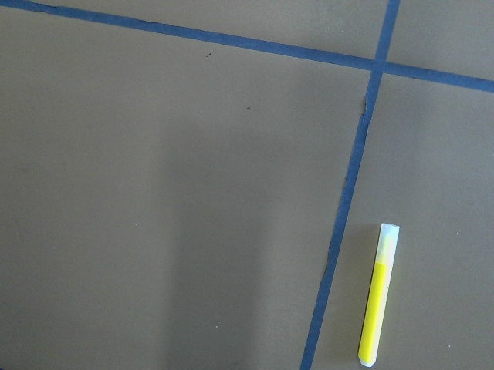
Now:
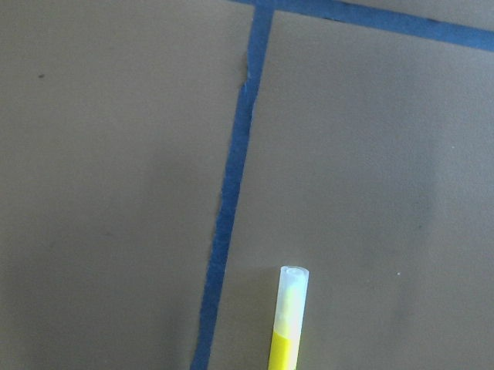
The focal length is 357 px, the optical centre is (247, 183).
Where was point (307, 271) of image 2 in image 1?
[398, 226]
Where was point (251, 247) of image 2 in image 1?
[363, 209]
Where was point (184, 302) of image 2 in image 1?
[319, 241]
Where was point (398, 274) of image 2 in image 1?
[457, 232]
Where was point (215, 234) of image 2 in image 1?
[341, 201]
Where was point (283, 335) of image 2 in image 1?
[381, 263]
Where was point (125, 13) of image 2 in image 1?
[298, 75]
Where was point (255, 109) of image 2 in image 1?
[369, 128]
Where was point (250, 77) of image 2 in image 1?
[367, 110]
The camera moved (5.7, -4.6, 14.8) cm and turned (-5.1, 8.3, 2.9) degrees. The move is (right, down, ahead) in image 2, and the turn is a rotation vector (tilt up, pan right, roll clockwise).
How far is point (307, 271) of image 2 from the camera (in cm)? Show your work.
Same point in image 1: (398, 226)
Lens distortion: small
Without the rotation = (398, 226) rotated by (5.1, -8.3, -2.9) degrees = (341, 187)
Parallax in y = 187 − 271 = -84 px
Pixels from centre = 187 − 183 = 4 px
Depth = (focal length × move down − pixels from centre × move ahead) / parallax = (357 × (-4.6) − 4 × 14.8) / (-84) = (-1642.2 − 59.2) / (-84) = -1701.4 / (-84) = 20.3 cm
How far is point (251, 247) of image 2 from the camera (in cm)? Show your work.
Same point in image 1: (363, 209)
Lens distortion: small
Without the rotation = (363, 209) rotated by (5.1, -8.3, -2.9) degrees = (308, 172)
Parallax in y = 172 − 247 = -75 px
Pixels from centre = 172 − 183 = -11 px
Depth = (focal length × move down − pixels from centre × move ahead) / parallax = (357 × (-4.6) − (-11) × 14.8) / (-75) = (-1642.2 − (-162.8)) / (-75) = -1479.4 / (-75) = 19.7 cm
